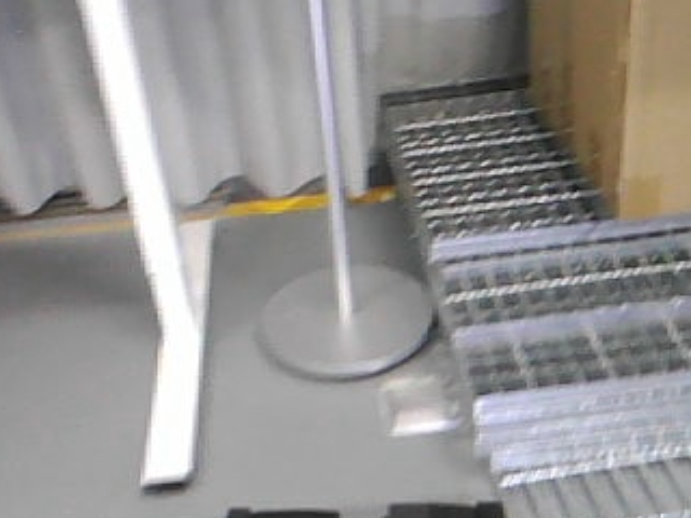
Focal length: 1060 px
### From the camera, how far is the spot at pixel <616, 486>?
1295 millimetres

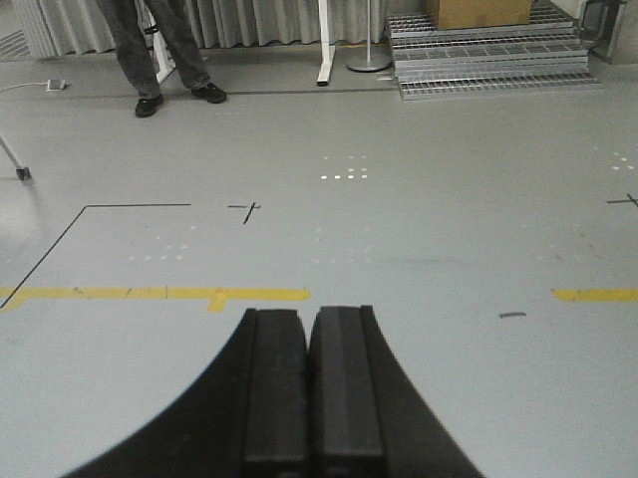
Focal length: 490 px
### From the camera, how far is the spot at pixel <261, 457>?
99 millimetres

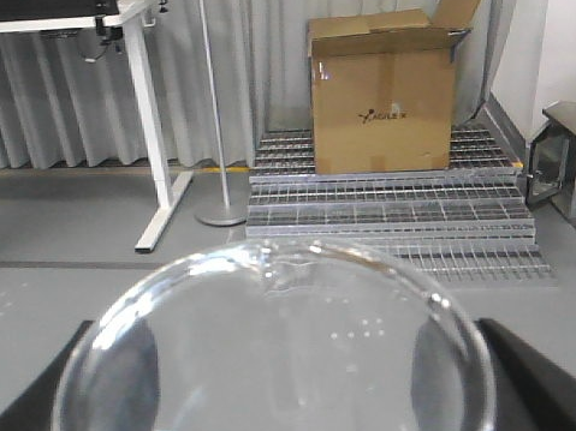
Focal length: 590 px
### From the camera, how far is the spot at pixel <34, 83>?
2690 millimetres

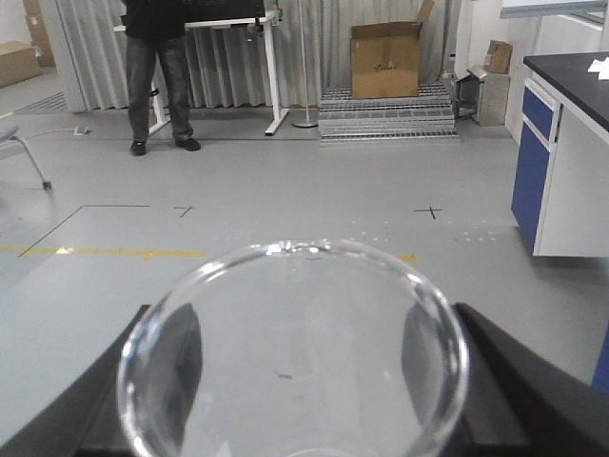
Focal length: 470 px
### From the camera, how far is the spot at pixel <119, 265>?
2132 millimetres

